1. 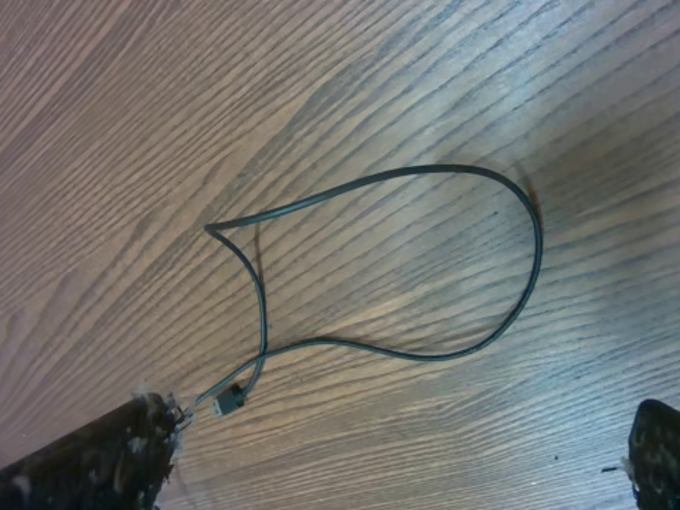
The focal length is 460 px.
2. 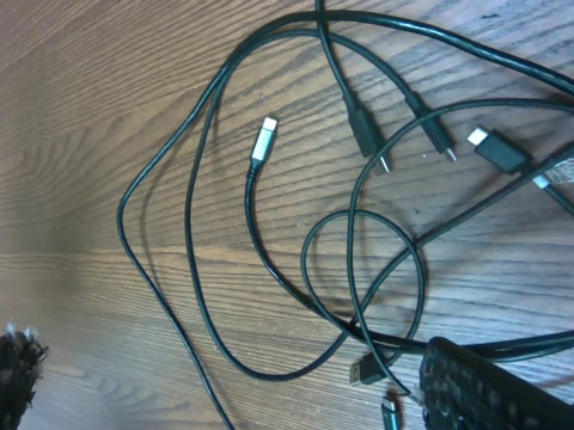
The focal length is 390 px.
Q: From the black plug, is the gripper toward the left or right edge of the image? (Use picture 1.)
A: right
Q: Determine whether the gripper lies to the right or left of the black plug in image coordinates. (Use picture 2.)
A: left
